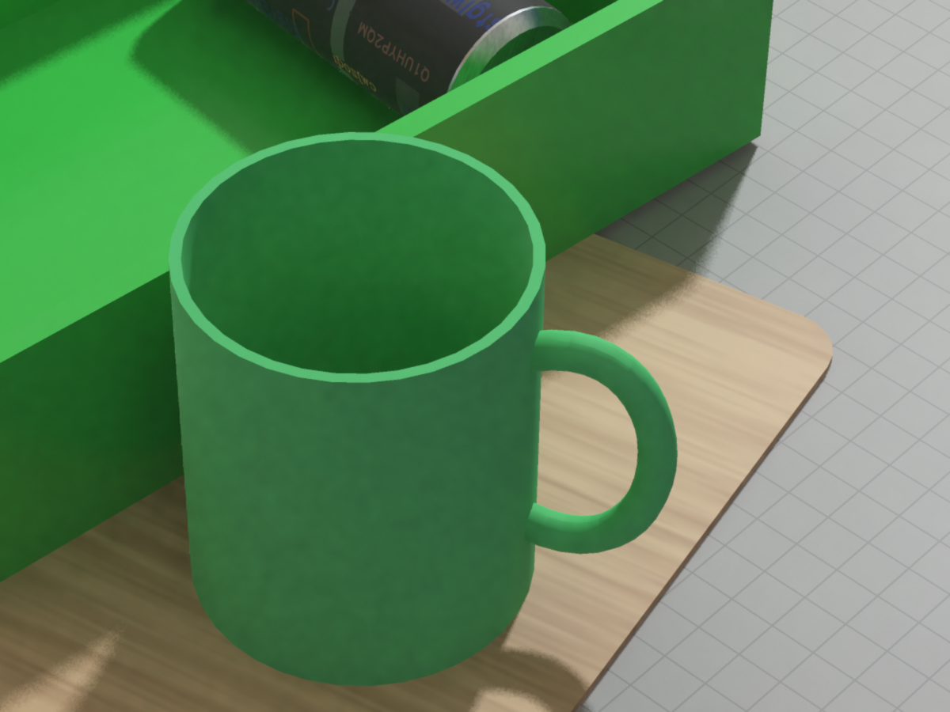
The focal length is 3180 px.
Work out which of the mug at column 382, row 466 and the point at column 742, row 210 is closer to the camera.
=> The mug at column 382, row 466 is closer.
I'd like the distance from the camera to the point at column 165, row 451.
=> Looks like 85.8 centimetres.
The point at column 374, row 123 is less than 51 centimetres from camera, true? Return a boolean.
=> False
Estimate how far from the lens the point at column 214, row 155 is.
=> Approximately 96.3 centimetres.
ok so the point at column 469, row 558 and the point at column 386, row 118, which one is further away from the camera in this shot
=> My answer is the point at column 386, row 118.
Based on this photo, what's the distance between the mug at column 382, row 466 and the point at column 165, row 451?
=> Around 11.5 centimetres.
how far away is the point at column 506, row 456 from the camera in this shot
=> Approximately 78.4 centimetres.
